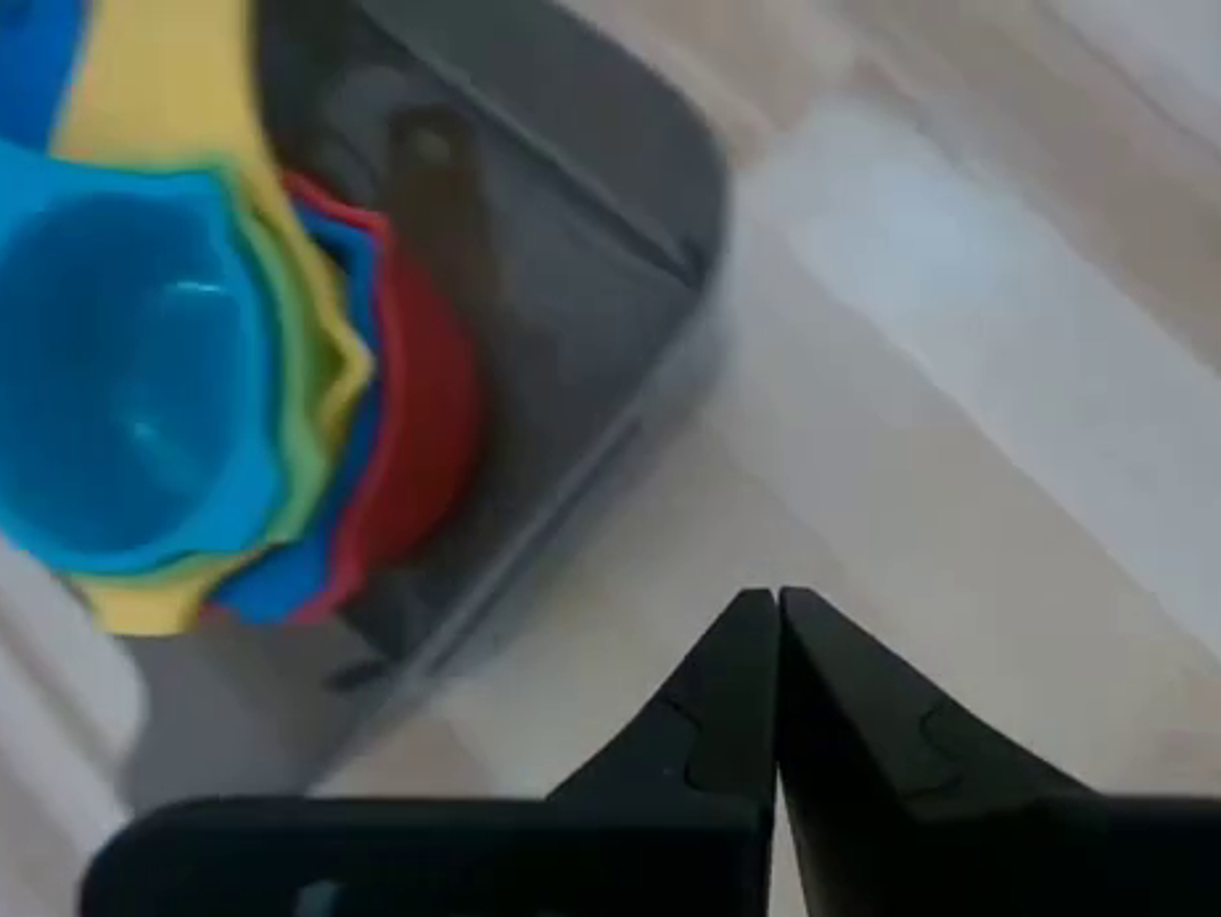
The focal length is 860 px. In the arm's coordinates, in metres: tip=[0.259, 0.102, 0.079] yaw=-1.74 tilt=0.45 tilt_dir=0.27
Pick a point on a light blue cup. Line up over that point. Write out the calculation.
Light blue cup: at (59, 281)
Going straight down, the gripper lands at: (816, 578)
Gap right in the picture ≈ -0.124 m
Gap up in the picture ≈ 0.054 m
Picture right, in the arm's axes = (cos(yaw), sin(yaw)) = (cos(-1.74), sin(-1.74)) = (-0.168, -0.986)
Picture up, in the arm's axes = (-sin(yaw), cos(yaw)) = (0.986, -0.168)
Move = gap right · picture right + gap up · picture up = -0.124 · (-0.168, -0.986) + 0.054 · (0.986, -0.168) = (0.074, 0.113) m
Goal = tip + move = (0.259, 0.102) + (0.074, 0.113) = (0.333, 0.215) m
Length of the move = √(0.074² + 0.113²) = 0.135 m
Lined up to begin with (within 0.02 m)? 0.135 ≥ 0.02, so no
